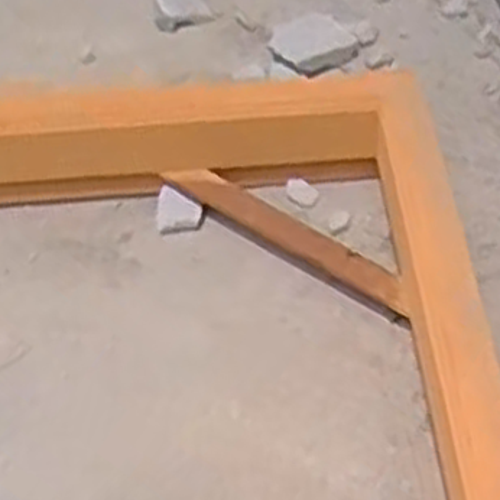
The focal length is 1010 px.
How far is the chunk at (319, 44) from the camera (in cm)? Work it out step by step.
Edge pixels: (267, 45), (360, 45)
Physical size ≈ 11.5 cm
Apparent size = 360 − 267 = 93 px
Distance = focal length × physical size ÷ apparent size = 1010 × 11.5 ÷ 93 = 124.9 cm
